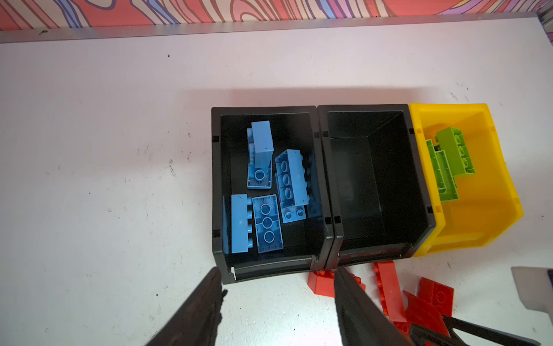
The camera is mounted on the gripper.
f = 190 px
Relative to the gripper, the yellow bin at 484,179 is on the right.
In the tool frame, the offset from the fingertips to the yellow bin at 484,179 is 297 mm to the right, 48 mm down and 178 mm forward.
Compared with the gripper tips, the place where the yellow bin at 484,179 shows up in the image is higher.
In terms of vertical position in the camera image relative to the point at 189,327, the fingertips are further up.
